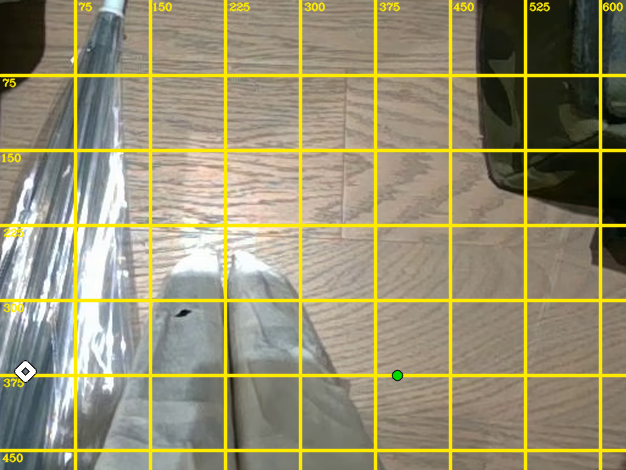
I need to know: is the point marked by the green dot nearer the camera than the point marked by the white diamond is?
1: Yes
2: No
2
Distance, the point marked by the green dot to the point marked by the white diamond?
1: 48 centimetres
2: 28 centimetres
2
